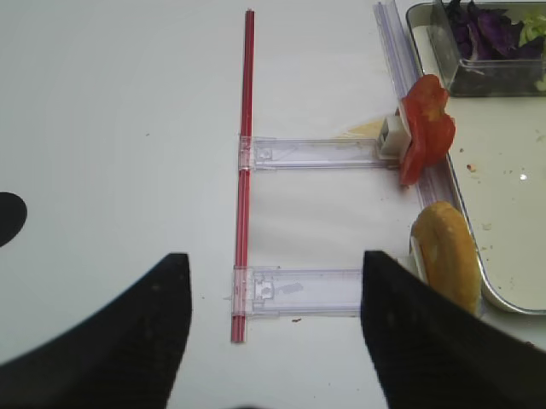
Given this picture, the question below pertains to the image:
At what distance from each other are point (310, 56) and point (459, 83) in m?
0.163

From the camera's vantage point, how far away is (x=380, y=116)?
43.0 cm

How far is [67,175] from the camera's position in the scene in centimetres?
39.7

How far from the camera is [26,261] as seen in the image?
0.350 m

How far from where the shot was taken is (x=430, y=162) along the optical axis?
35.9cm

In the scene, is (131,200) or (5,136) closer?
(131,200)

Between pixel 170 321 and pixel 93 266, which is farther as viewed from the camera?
pixel 93 266

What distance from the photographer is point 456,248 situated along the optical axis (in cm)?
24.8

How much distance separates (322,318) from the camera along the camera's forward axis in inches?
12.63

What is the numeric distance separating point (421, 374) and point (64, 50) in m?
0.534

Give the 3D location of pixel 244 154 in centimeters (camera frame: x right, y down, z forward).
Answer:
(-2.9, -3.0, 40.6)

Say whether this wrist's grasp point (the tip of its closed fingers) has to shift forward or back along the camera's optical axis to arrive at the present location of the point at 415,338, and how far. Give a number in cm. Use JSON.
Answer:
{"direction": "back", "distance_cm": 4.0}

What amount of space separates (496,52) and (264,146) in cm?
25.3

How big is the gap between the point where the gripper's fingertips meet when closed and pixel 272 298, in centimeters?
21.7

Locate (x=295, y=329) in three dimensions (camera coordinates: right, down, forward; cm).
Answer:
(1.6, 10.9, 31.7)

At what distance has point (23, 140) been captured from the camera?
0.421 metres

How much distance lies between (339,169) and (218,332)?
0.594 feet

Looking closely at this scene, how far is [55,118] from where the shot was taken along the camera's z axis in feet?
1.431

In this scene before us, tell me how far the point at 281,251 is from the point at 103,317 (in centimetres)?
27.3

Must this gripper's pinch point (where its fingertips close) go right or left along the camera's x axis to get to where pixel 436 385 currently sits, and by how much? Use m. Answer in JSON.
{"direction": "right", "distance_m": 0.026}

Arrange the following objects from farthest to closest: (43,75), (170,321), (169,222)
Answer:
1. (43,75)
2. (169,222)
3. (170,321)

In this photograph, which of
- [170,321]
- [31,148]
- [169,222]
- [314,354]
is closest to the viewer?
[170,321]

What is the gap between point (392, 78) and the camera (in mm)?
460

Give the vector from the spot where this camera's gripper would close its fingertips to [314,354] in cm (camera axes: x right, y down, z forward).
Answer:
(2.8, 9.6, 18.6)

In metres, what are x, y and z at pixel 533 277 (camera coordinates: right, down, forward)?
(0.206, 0.073, 0.334)

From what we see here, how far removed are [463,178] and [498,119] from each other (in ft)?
0.285

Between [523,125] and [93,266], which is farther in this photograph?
[523,125]
